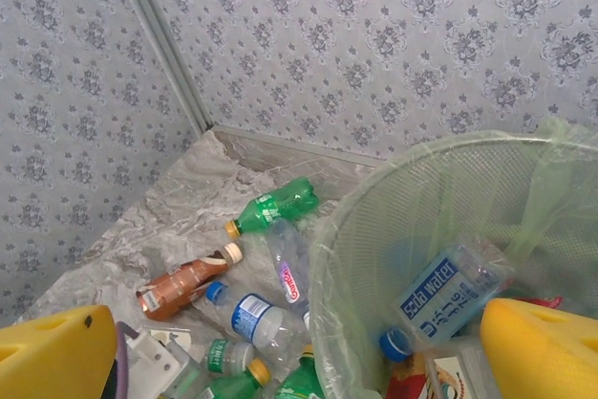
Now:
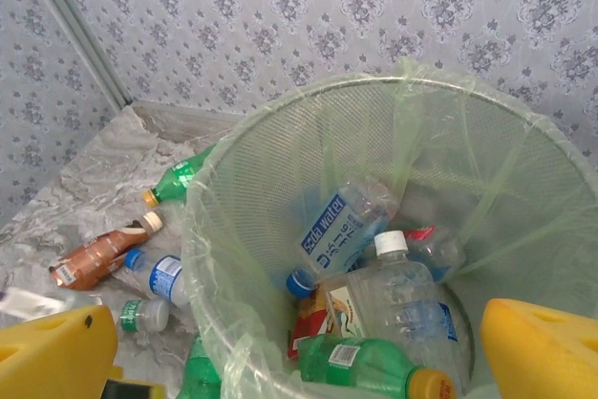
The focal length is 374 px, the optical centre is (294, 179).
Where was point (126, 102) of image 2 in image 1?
[207, 126]
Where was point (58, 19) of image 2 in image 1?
[155, 49]
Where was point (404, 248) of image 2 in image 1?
hidden
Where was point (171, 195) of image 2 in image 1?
[252, 227]
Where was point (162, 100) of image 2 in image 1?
[242, 126]
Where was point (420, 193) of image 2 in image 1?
[543, 261]
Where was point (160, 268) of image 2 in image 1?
[243, 307]
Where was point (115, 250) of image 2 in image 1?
[197, 280]
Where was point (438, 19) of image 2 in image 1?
[560, 61]
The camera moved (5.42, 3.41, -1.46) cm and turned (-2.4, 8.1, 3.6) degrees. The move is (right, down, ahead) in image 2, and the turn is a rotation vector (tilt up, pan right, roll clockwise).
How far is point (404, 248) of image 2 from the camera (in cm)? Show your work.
In image 1: hidden, so can't triangulate
Depth ≈ 37.0 cm
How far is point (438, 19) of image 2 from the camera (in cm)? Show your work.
In image 1: (560, 61)
Lens distortion: small
Corrected for the turn = (560, 61) rotated by (2.4, -8.1, -3.6) degrees = (483, 40)
Disparity in x = 483 − 438 = 45 px
Pixels from centre = 483 − 294 = 189 px
Depth = (focal length × move right − pixels from centre × move ahead) ÷ disparity = (374 × 5.42 − 189 × (-1.46)) ÷ 45 = (2027.08 − (-275.94)) ÷ 45 = 2303.02 ÷ 45 = 51.2 cm
